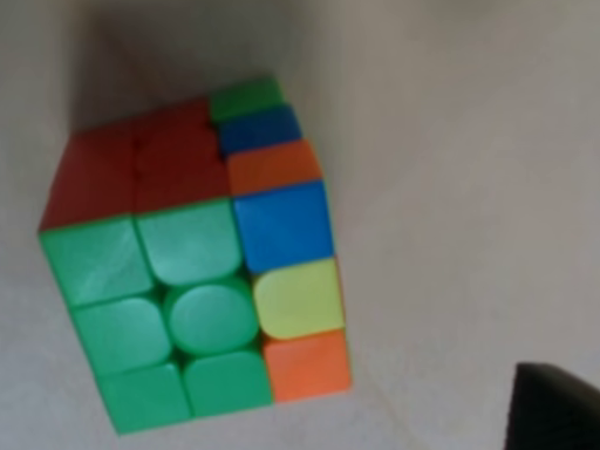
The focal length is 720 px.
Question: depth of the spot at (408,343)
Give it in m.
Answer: Approximately 0.232 m.

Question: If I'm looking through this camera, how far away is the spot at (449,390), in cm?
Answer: 24.4 cm from the camera.

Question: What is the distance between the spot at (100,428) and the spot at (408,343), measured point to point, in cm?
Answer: ~10.4 cm

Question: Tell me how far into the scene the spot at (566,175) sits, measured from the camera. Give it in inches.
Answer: Roughly 8.2 in.

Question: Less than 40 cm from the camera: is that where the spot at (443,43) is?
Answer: Yes.

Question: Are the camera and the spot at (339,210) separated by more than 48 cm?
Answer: No.

